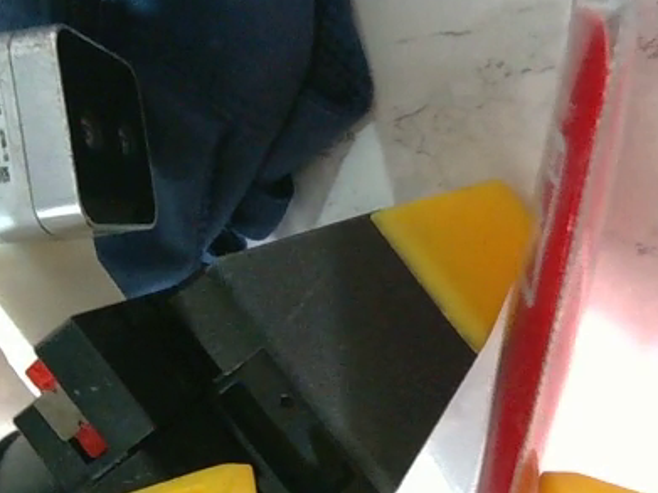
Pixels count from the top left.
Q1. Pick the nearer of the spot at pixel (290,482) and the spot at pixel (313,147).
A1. The spot at pixel (290,482)

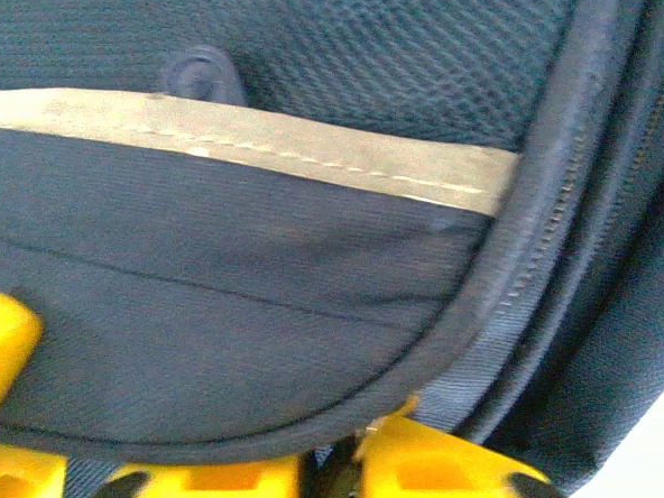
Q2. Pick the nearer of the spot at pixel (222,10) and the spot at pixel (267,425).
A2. The spot at pixel (267,425)

